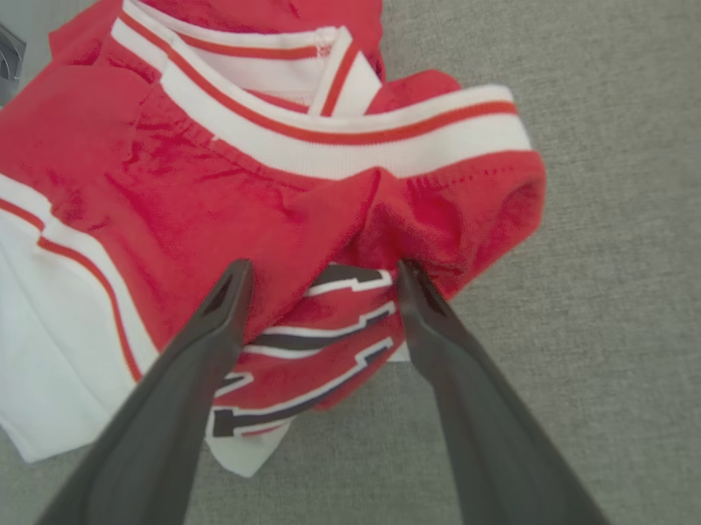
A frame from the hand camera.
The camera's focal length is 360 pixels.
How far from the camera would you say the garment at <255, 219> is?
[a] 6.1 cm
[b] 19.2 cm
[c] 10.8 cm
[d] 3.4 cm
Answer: c
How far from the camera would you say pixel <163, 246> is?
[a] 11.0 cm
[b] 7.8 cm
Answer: a
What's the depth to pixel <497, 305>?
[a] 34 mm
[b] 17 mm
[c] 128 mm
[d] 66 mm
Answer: c
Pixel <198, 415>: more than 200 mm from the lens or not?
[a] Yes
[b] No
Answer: b
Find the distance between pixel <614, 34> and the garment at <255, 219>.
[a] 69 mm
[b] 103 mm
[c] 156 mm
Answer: c
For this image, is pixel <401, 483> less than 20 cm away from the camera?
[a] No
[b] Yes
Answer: b
